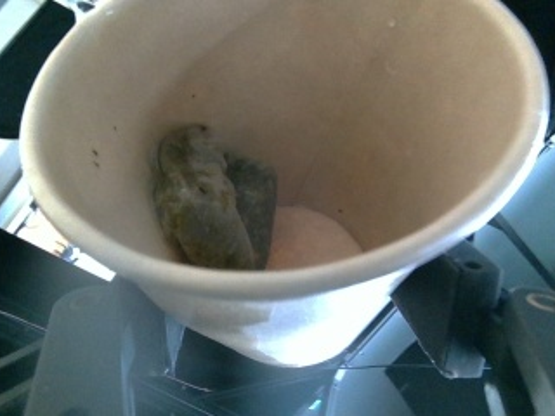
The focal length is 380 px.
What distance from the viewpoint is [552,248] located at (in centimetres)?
193.1

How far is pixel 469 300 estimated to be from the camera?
7.5 cm

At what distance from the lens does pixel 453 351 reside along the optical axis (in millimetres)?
78

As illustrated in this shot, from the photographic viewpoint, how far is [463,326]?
0.08 m

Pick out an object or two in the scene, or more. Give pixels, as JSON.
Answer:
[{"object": "wet tea bag", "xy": [210, 200]}, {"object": "cup", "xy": [280, 163]}]

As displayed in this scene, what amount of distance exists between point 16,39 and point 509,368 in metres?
0.90

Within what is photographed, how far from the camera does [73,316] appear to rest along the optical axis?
6.2cm

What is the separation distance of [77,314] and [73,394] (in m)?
0.02

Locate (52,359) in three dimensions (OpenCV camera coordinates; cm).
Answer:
(-3.3, 2.2, 5.3)

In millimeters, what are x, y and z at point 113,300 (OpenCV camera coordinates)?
(-30, 17, 67)

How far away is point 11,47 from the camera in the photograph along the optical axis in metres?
0.69

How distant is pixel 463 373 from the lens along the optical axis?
0.08 m

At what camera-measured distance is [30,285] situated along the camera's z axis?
0.76 m
